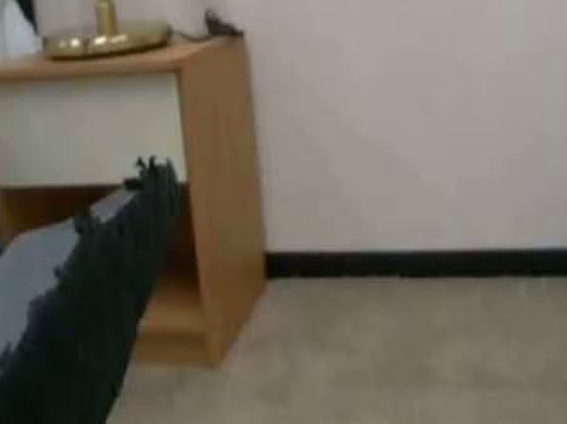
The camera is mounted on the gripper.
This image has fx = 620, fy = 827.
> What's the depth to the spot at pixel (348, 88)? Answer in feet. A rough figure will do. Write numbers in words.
four feet
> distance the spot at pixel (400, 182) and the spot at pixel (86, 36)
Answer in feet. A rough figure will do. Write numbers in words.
two feet
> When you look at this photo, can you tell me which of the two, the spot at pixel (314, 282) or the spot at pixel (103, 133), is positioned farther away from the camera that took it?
the spot at pixel (314, 282)
